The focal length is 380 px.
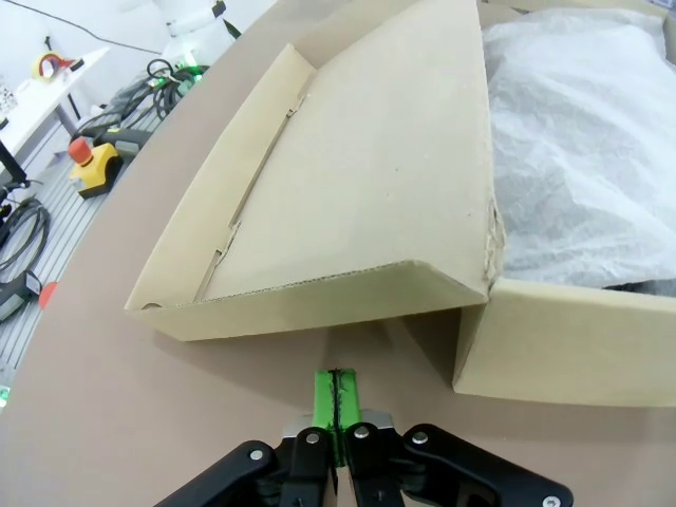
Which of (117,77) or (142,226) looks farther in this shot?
(117,77)

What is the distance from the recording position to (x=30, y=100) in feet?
2.65

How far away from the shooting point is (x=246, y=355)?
0.23 m

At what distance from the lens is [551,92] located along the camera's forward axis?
7.40 inches

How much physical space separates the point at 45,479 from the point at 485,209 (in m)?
0.34

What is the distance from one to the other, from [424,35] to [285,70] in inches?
7.69

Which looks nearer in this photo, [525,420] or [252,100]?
[525,420]

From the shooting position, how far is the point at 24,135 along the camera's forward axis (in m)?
0.67

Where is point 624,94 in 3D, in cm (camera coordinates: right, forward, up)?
(16.9, 16.4, 10.1)

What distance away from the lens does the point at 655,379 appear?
0.414 feet

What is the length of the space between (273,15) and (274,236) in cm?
54.7

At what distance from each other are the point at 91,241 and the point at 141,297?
156mm

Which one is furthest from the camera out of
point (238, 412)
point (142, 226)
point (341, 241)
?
point (142, 226)

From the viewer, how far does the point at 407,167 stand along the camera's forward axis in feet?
0.50

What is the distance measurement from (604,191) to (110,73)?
2.72 m

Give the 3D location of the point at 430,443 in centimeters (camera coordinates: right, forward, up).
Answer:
(2.5, 9.2, -4.7)

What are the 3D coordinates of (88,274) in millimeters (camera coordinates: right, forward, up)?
(-229, 303, -7)

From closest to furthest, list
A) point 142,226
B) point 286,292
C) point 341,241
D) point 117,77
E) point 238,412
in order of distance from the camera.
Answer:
point 286,292, point 341,241, point 238,412, point 142,226, point 117,77

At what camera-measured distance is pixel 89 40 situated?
1718 millimetres

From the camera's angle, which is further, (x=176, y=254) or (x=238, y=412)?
(x=176, y=254)

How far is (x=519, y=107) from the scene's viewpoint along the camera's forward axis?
0.20 m

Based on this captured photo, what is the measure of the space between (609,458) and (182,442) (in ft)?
0.83

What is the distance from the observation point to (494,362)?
14.5 cm
